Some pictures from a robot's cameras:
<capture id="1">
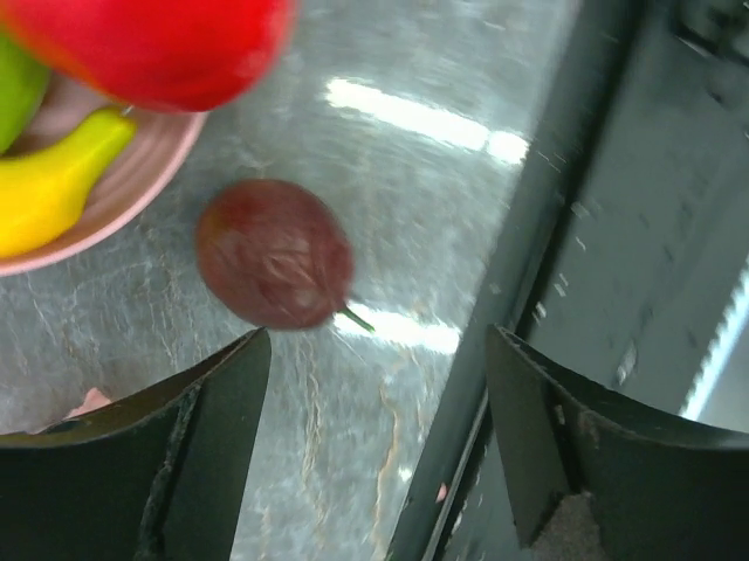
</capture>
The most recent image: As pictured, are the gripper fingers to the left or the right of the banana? Right.
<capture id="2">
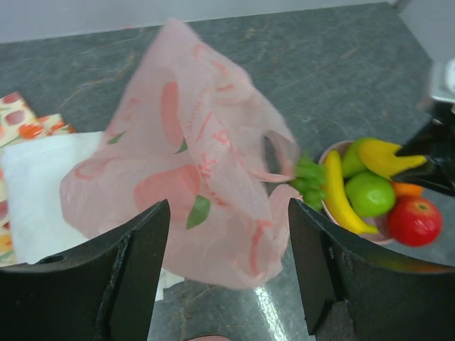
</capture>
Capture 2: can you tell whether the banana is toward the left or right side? Right.
